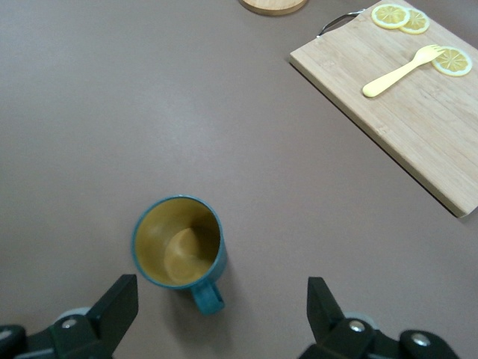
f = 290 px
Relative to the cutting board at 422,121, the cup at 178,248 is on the left in the image.
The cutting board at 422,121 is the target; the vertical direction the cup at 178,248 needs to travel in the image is up.
